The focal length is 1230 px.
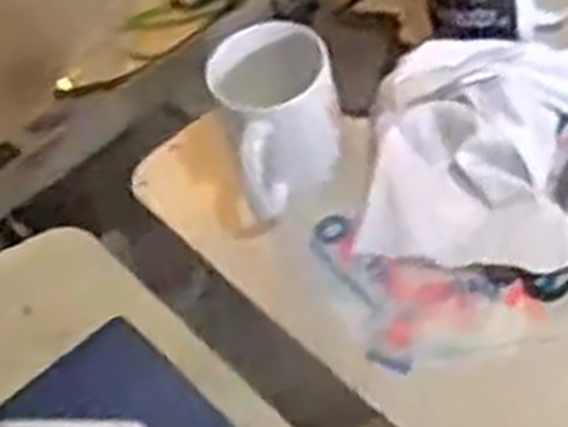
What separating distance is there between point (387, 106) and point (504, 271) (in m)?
0.148

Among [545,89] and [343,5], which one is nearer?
[545,89]

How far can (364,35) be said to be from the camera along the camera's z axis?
3.076 ft

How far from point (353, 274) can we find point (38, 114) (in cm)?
27.3

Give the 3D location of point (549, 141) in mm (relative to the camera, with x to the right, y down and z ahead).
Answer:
(182, -50, 826)

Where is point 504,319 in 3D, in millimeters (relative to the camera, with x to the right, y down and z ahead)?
(137, 66, 754)

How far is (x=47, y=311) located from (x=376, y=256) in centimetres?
22.0

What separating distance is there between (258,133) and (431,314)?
0.163 meters

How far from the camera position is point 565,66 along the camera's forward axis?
2.853 ft

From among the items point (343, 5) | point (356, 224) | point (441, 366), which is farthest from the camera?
point (343, 5)

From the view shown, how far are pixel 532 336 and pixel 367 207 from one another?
147 millimetres

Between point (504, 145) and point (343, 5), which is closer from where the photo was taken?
point (504, 145)

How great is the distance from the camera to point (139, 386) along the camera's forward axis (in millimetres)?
629

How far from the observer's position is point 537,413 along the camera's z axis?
71.8 centimetres

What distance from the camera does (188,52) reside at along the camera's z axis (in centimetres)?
95.8

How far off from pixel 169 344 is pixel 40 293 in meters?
0.111

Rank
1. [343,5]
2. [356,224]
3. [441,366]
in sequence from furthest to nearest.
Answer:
[343,5]
[356,224]
[441,366]

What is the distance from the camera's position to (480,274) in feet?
2.563

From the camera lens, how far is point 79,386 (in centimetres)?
63.8

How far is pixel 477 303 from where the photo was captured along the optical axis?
76.7 centimetres

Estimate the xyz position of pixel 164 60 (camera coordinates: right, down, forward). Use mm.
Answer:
(-90, -116, 951)

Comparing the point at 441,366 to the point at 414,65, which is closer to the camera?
the point at 441,366

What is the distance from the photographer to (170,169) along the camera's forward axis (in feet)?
2.906
